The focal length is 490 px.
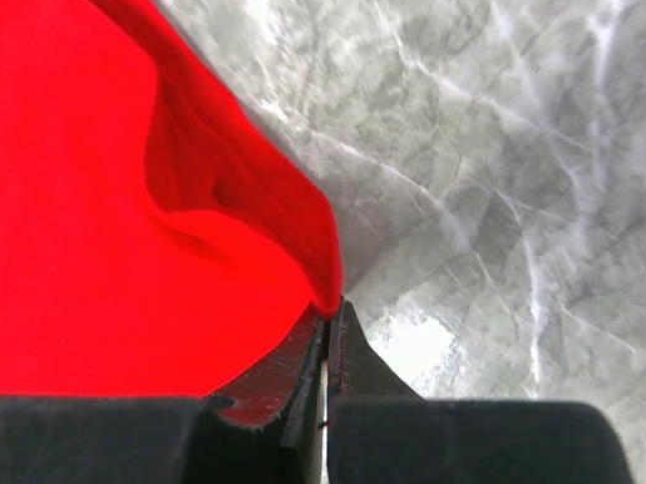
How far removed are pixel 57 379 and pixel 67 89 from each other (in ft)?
0.403

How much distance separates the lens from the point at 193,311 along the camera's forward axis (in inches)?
7.57

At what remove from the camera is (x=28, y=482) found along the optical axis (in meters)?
0.031

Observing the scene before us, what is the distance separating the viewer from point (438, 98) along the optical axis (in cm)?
15.4

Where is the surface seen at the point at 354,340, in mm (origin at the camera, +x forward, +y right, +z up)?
(108, 7, -22)

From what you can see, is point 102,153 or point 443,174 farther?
point 102,153

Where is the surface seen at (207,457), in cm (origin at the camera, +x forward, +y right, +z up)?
(3.7, -0.9, -1.6)

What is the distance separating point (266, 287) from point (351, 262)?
0.033 m

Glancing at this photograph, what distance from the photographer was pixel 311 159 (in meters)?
0.170

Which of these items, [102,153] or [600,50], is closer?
[600,50]

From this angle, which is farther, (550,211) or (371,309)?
(371,309)

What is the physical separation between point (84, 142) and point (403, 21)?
0.122 metres

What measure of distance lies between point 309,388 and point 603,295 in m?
0.116

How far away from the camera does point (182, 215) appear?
17.8cm

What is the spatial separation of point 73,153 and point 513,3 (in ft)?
0.527

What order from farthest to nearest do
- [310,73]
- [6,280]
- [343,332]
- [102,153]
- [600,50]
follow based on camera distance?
[6,280] > [102,153] > [310,73] > [600,50] > [343,332]

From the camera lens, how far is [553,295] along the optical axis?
159 millimetres

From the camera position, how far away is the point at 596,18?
0.449ft

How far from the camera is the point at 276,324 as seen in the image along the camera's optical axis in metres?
0.184

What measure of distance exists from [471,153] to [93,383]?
181 millimetres

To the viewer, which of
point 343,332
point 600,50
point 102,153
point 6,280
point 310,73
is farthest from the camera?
point 6,280

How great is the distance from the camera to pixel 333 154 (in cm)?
16.7

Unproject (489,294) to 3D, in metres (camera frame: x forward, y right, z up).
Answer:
(0.164, 0.057, -0.018)
